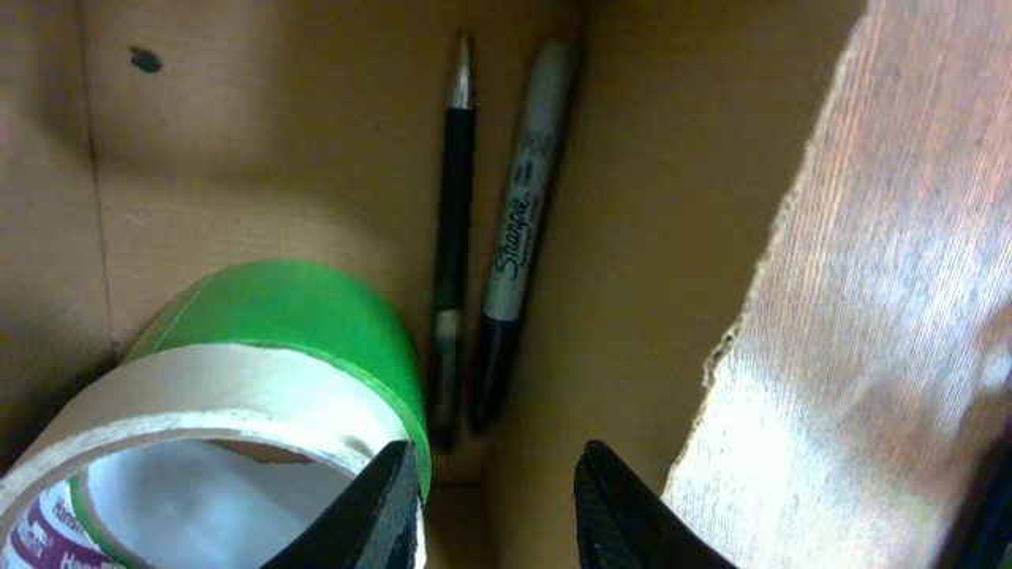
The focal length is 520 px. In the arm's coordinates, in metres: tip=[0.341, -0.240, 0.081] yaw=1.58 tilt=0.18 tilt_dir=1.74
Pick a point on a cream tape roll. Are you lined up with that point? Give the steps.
Cream tape roll: at (188, 402)
Spot straight below the gripper: (460, 281)
Error right in the picture ≈ -0.057 m
Error up in the picture ≈ 0.011 m, ignoring height (the point only appears below the landing spot because of the viewpoint)
Picture right, in the arm's axes = (cos(yaw), sin(yaw)) = (cos(1.58), sin(1.58)) = (-0.009, 1.000)
Picture up, in the arm's axes = (-sin(yaw), cos(yaw)) = (-1.000, -0.009)
Move = error right × picture right + error up × picture up = -0.057 × (-0.009, 1.000) + 0.011 × (-1.000, -0.009) = (-0.010, -0.057) m
Goal = tip + move = (0.341, -0.240) + (-0.010, -0.057) = (0.331, -0.297) m
Length of the move = √((-0.010)² + (-0.057)²) = 0.058 m
Lined up (within 0.02 m)? 0.058 ≥ 0.02, so no
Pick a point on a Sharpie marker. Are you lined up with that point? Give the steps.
Sharpie marker: at (519, 222)
Spot straight below the gripper: (460, 281)
Error right in the picture ≈ 0.019 m
Error up in the picture ≈ 0.021 m
Picture right, in the arm's axes = (cos(yaw), sin(yaw)) = (cos(1.58), sin(1.58)) = (-0.009, 1.000)
Picture up, in the arm's axes = (-sin(yaw), cos(yaw)) = (-1.000, -0.009)
Move = error right × picture right + error up × picture up = 0.019 × (-0.009, 1.000) + 0.021 × (-1.000, -0.009) = (-0.021, 0.019) m
Goal = tip + move = (0.341, -0.240) + (-0.021, 0.019) = (0.320, -0.221) m
Length of the move = √((-0.021)² + 0.019²) = 0.028 m
Lined up (within 0.02 m)? 0.028 ≥ 0.02, so no
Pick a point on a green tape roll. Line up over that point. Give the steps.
Green tape roll: at (317, 323)
Spot straight below the gripper: (460, 281)
Error right in the picture ≈ -0.040 m
Error up in the picture ≈ 0.007 m, ignoring height (the point only appears below the landing spot because of the viewpoint)
Picture right, in the arm's axes = (cos(yaw), sin(yaw)) = (cos(1.58), sin(1.58)) = (-0.009, 1.000)
Picture up, in the arm's axes = (-sin(yaw), cos(yaw)) = (-1.000, -0.009)
Move = error right × picture right + error up × picture up = -0.040 × (-0.009, 1.000) + 0.007 × (-1.000, -0.009) = (-0.007, -0.040) m
Goal = tip + move = (0.341, -0.240) + (-0.007, -0.040) = (0.334, -0.280) m
Length of the move = √((-0.007)² + (-0.040)²) = 0.041 m
Already lined up (within 0.02 m)? 0.041 ≥ 0.02, so no
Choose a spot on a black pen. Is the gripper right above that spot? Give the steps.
Black pen: at (454, 206)
Spot straight below the gripper: (460, 281)
Error right in the picture ≈ -0.002 m
Error up in the picture ≈ 0.026 m
Picture right, in the arm's axes = (cos(yaw), sin(yaw)) = (cos(1.58), sin(1.58)) = (-0.009, 1.000)
Picture up, in the arm's axes = (-sin(yaw), cos(yaw)) = (-1.000, -0.009)
Move = error right × picture right + error up × picture up = -0.002 × (-0.009, 1.000) + 0.026 × (-1.000, -0.009) = (-0.026, -0.002) m
Goal = tip + move = (0.341, -0.240) + (-0.026, -0.002) = (0.315, -0.242) m
Length of the move = √((-0.026)² + (-0.002)²) = 0.026 m
Lined up (within 0.02 m)? 0.026 ≥ 0.02, so no
